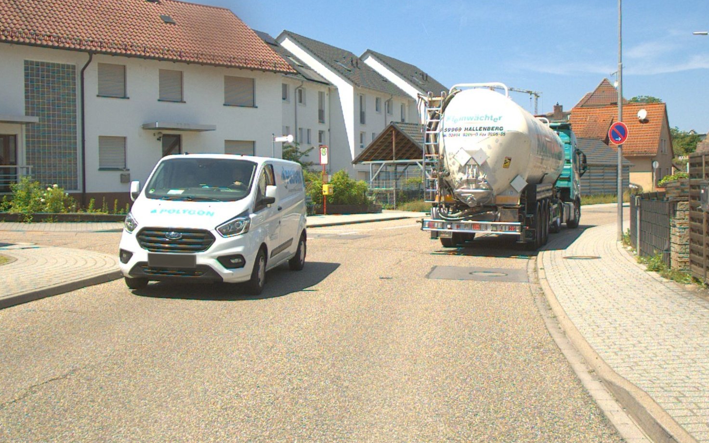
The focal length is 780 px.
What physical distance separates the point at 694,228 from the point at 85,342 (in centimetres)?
913

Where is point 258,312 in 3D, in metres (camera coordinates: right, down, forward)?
(-1.17, 1.06, 9.53)

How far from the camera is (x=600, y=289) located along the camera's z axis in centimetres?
1146

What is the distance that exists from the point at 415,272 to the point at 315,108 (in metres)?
43.1

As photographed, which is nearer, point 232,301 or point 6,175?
point 232,301

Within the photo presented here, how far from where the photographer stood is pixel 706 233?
1120 cm

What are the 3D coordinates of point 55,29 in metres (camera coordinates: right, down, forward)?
(-11.50, -7.02, 29.68)

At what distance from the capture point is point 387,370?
6.67m

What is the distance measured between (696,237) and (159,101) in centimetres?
2495

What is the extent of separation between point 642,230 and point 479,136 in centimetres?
397

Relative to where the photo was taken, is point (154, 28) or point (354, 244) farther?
point (154, 28)

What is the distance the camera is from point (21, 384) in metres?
5.93

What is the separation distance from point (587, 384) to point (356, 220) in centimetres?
2546

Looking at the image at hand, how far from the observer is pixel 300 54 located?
59.0 metres

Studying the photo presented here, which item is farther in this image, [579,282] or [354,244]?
[354,244]

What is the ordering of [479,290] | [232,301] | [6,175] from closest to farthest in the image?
1. [232,301]
2. [479,290]
3. [6,175]

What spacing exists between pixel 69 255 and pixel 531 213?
1073 centimetres

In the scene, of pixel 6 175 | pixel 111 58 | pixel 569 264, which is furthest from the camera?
pixel 111 58

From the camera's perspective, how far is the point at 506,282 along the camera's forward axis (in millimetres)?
12985

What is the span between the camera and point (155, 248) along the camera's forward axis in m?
10.8

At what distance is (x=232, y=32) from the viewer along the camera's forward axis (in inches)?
1465

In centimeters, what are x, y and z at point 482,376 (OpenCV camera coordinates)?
(107, 123, 654)

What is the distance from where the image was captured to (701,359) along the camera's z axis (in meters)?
6.72
